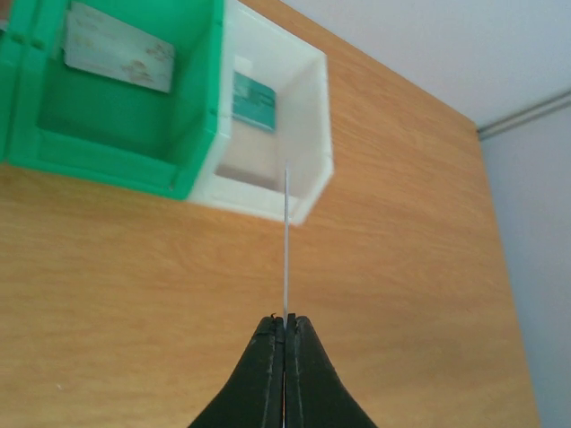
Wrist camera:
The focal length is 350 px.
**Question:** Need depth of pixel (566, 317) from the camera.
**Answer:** 638 millimeters

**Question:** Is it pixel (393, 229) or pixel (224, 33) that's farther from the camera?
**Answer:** pixel (393, 229)

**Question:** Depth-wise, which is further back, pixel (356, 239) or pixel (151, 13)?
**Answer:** pixel (356, 239)

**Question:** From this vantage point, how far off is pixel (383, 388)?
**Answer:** 407 millimeters

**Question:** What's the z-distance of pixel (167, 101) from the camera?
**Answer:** 330 millimeters

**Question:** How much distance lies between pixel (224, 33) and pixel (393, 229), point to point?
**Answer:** 339 millimeters

